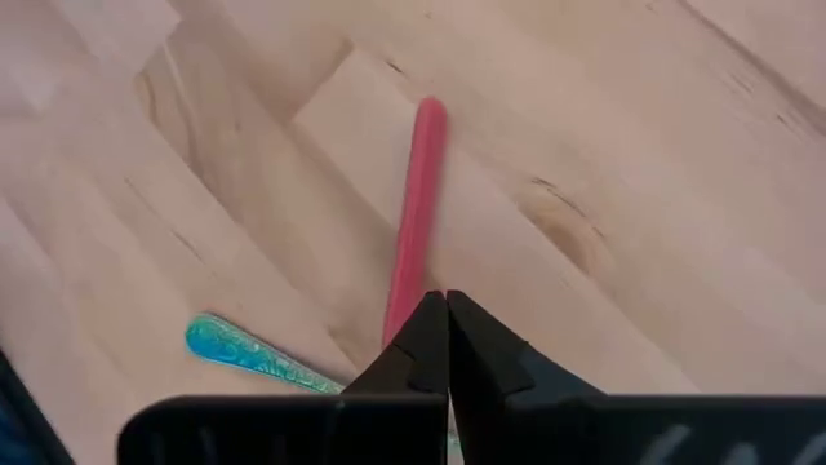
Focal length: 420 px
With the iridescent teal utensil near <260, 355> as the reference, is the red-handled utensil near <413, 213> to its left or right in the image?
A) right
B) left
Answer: A
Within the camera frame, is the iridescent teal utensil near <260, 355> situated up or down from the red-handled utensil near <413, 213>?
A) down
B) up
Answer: A
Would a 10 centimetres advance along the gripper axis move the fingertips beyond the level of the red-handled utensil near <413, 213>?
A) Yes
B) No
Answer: A
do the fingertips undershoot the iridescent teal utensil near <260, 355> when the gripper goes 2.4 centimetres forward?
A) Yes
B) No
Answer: A
